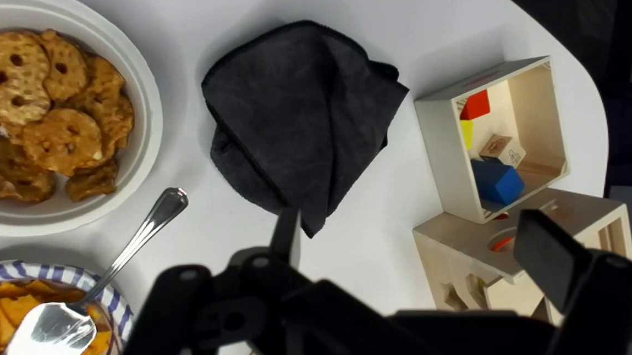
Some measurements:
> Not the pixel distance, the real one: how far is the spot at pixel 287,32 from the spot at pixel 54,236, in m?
about 0.242 m
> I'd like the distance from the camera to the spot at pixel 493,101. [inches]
about 17.9 in
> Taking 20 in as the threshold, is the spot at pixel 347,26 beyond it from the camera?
no
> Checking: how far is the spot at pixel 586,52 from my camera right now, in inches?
about 60.4 in
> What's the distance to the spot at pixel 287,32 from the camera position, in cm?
about 32.3 cm
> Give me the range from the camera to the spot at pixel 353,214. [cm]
about 41.4 cm
